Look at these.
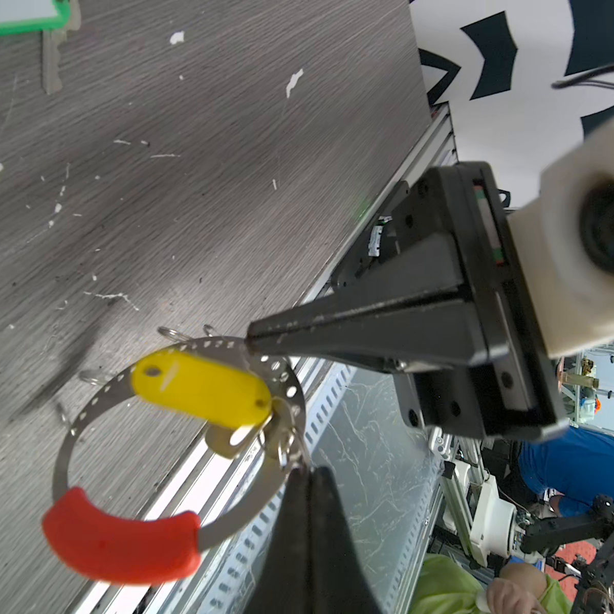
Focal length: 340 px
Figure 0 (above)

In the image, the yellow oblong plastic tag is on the left.
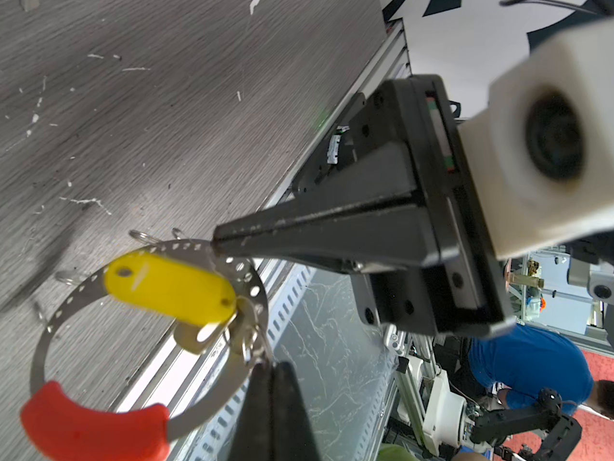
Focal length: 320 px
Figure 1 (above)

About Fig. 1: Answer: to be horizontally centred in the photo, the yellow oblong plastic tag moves right.
